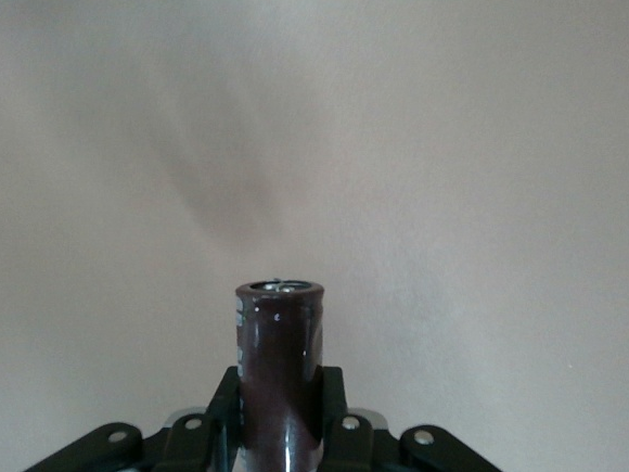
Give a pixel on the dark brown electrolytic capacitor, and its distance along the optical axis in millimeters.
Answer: (279,351), 124 millimetres
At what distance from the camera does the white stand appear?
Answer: No white stand in this image.
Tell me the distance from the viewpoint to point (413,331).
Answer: 265 millimetres.
